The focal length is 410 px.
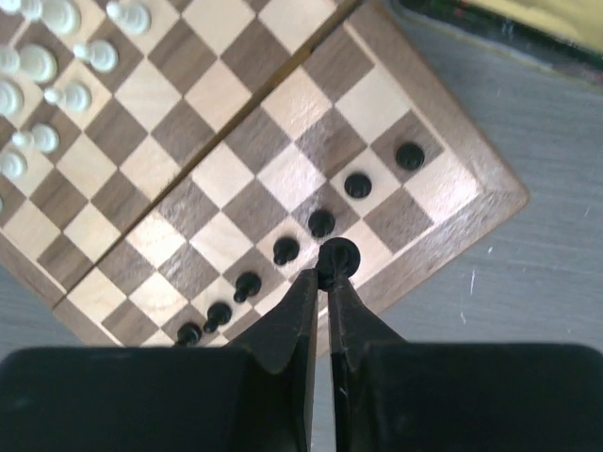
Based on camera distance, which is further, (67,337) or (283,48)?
(67,337)

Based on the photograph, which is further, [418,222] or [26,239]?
[26,239]

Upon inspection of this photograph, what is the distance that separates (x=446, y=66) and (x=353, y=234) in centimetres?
11.3

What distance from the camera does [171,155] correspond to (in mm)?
248

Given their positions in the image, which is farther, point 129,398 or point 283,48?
point 283,48

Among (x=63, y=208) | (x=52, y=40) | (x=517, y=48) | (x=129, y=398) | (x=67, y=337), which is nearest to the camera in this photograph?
(x=129, y=398)

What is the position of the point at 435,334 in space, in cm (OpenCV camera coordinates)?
(9.5, 7.6, 27.9)

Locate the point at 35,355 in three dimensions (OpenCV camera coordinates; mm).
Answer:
(-22, 11, 35)

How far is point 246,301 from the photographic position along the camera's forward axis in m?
0.266

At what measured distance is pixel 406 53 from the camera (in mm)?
213

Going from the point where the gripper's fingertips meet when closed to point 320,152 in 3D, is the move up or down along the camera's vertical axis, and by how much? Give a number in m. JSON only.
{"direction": "up", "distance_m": 0.062}

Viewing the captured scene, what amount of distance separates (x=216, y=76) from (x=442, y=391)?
23.0 centimetres

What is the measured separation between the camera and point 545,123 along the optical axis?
0.765 ft

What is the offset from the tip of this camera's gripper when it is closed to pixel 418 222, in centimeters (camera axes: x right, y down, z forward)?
(6.2, -2.2, 8.7)

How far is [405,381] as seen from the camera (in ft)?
0.103

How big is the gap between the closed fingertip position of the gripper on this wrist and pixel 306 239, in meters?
0.100

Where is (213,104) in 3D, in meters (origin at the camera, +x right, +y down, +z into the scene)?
(-0.049, -0.069, 0.236)

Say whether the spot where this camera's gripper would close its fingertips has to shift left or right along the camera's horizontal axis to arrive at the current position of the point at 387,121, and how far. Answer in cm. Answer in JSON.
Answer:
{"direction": "right", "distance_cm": 4.1}

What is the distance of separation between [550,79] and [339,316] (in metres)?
0.217

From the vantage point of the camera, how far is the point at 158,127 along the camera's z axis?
0.802 feet

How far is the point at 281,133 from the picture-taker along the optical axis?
234mm

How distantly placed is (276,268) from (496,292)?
14.7 centimetres

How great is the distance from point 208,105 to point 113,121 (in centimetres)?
6.0

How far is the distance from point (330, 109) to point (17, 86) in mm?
185

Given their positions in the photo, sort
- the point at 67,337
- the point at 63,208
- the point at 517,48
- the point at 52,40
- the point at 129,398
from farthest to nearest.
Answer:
the point at 67,337
the point at 63,208
the point at 52,40
the point at 517,48
the point at 129,398

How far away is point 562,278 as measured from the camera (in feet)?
0.834

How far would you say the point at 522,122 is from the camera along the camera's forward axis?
0.235 meters
